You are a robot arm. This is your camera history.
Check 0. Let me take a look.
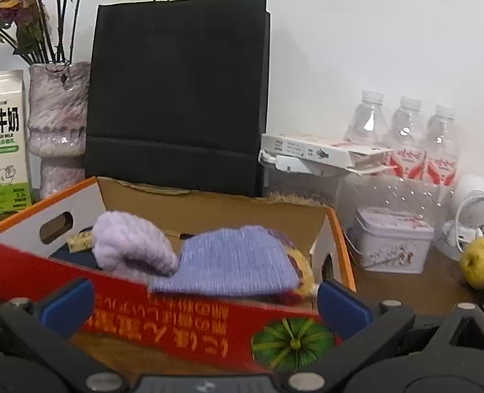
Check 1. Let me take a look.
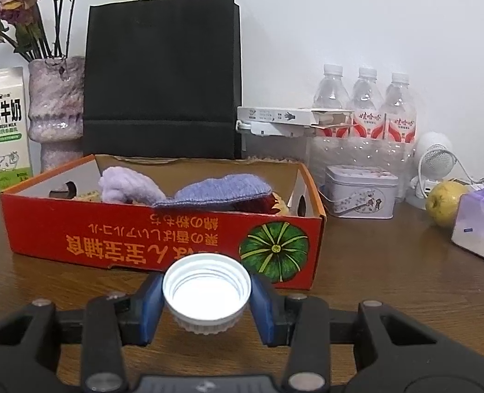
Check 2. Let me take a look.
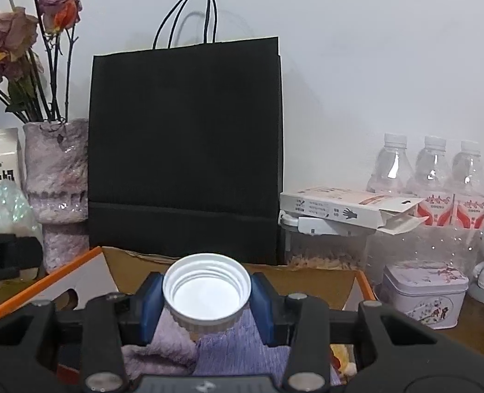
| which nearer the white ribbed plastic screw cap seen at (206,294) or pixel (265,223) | white ribbed plastic screw cap seen at (206,294) |
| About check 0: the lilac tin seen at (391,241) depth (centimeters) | 40 |
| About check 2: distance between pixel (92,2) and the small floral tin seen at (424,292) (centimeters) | 66 |
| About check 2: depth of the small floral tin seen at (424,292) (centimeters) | 35 |
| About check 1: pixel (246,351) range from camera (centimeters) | 22 |
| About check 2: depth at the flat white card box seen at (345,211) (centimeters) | 35 |
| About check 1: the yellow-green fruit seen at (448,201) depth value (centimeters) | 42 |
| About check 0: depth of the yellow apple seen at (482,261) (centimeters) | 35 |
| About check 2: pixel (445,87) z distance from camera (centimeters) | 42 |
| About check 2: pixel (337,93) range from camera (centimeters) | 46 |
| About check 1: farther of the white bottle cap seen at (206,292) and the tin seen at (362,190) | tin |
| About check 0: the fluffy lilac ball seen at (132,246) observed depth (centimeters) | 27 |
